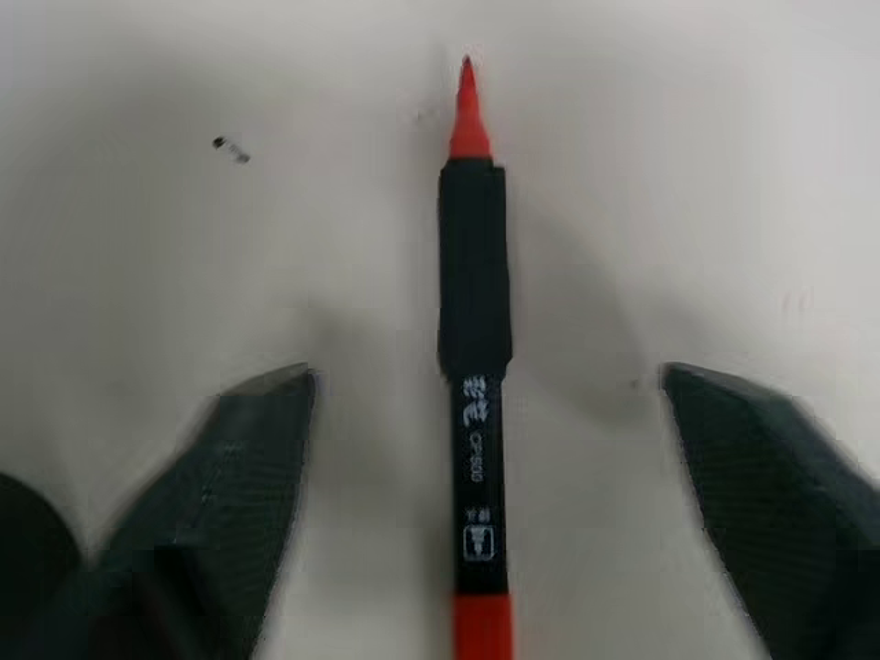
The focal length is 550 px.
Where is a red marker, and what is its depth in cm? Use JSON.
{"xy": [475, 282], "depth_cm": 10.3}
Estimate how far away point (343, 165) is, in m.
0.120
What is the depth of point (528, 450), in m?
0.108
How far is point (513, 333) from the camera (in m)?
0.114
